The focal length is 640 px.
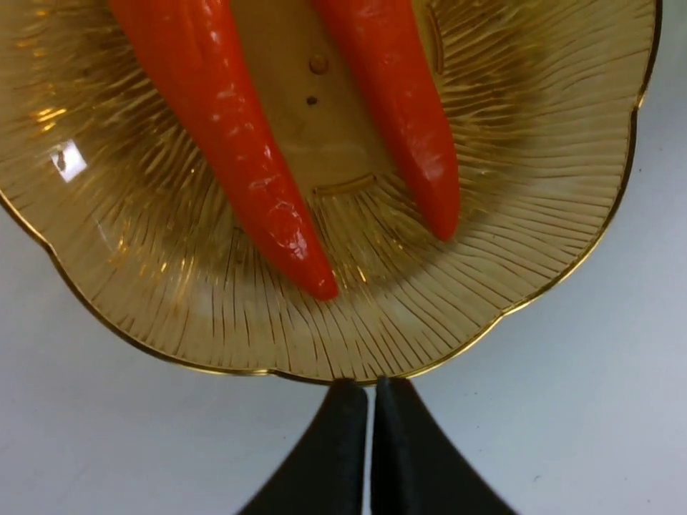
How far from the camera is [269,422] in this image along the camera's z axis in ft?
0.945

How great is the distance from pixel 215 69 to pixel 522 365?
188mm

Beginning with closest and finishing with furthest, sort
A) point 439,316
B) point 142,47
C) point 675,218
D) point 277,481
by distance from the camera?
point 277,481 < point 142,47 < point 439,316 < point 675,218

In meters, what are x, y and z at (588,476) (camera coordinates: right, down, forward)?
(0.119, 0.106, 0.312)

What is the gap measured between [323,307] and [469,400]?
8.7 cm

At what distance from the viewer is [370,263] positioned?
0.908 ft

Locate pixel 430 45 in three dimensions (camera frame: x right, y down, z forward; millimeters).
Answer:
(36, -88, 269)

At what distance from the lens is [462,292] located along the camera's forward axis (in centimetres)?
26.3

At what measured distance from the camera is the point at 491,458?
11.97 inches

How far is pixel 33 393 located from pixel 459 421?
18.6 centimetres

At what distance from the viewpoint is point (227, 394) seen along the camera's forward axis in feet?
0.932

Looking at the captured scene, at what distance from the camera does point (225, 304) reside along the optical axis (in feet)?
0.859

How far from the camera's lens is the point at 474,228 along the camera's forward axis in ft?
0.896

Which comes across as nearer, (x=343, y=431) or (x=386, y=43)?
(x=343, y=431)

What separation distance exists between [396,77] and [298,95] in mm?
49

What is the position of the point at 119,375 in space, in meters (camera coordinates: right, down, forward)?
(-0.095, 0.050, 0.277)

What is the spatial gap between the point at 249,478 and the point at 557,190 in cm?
18.3

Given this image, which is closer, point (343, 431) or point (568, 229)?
point (343, 431)

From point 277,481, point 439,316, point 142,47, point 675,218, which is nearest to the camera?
point 277,481

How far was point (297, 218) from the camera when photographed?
0.247m

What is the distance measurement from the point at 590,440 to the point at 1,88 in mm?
290

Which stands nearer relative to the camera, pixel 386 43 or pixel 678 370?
pixel 386 43

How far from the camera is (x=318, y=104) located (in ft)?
0.872
